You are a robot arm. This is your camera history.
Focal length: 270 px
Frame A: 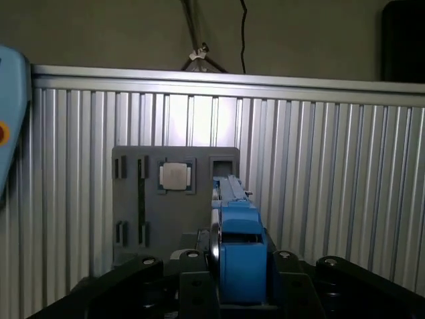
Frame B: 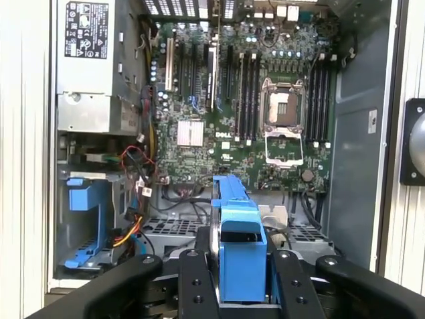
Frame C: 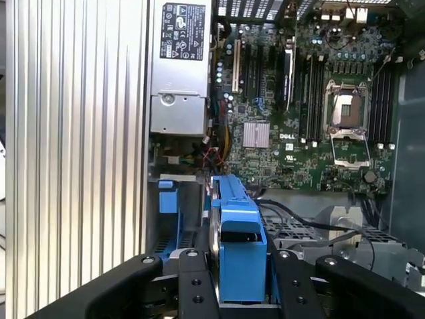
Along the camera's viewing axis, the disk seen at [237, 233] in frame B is 11.1 centimetres out.
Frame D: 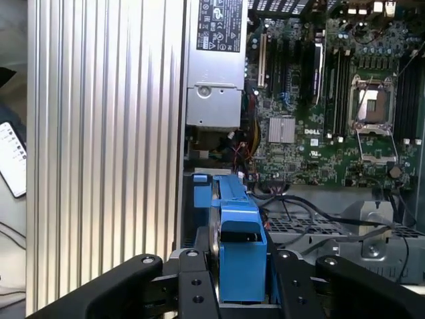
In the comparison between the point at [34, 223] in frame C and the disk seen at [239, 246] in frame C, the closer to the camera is the disk seen at [239, 246] in frame C.
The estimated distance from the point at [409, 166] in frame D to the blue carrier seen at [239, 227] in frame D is 48.5 centimetres.
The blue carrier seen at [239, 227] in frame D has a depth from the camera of 11.8 centimetres.
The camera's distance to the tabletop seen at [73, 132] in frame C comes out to 47.7 centimetres.
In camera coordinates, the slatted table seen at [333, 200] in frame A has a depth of 43.7 centimetres.
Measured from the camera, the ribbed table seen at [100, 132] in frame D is 47.9 centimetres away.
